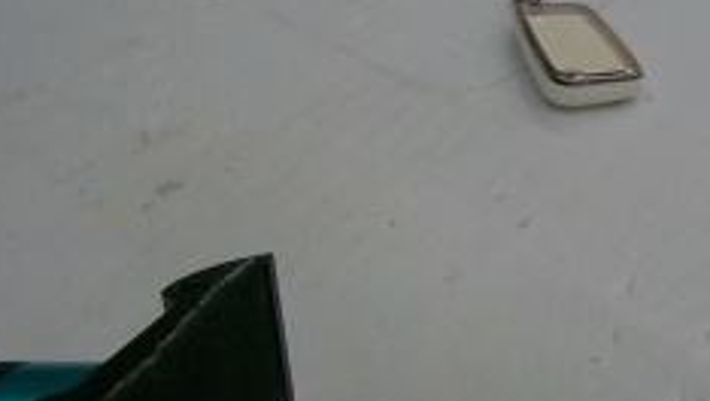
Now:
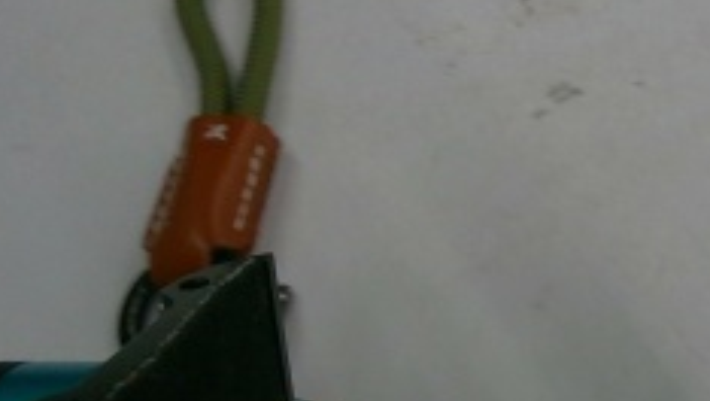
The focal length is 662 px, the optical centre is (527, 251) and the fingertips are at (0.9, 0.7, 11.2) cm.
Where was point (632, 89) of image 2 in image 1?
[222, 174]
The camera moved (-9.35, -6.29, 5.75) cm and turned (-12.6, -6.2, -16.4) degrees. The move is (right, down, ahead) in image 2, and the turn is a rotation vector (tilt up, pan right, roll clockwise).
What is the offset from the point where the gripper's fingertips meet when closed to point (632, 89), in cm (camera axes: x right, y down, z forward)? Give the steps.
Same point in image 1: (222, 174)
Lens distortion: small
Without the rotation = (222, 174) rotated by (12.6, 6.2, 16.4) degrees = (343, -49)
Disparity in x = 343 - 632 = -289 px
Pixels from centre = 343 - 527 = -184 px
Depth = (focal length * move right - pixels from centre * move ahead) / disparity = (662 * (-9.35) - (-184) * 5.75) / (-289) = (-6189.7 - (-1058)) / (-289) = -5131.7 / (-289) = 17.8 cm
Right of the camera = (x - centre x) * depth / focal length = (632 - 527) * 17.8 / 662 = 2.8 cm
Down from the camera = (y - centre y) * depth / focal length = (89 - 251) * 17.8 / 662 = -4.4 cm
Offset = (right, down, depth) - fingertips = (2.8, -4.4, 17.8) - (0.9, 0.7, 11.2) = (1.9, -5.1, 6.6) cm
Between the fingers? no
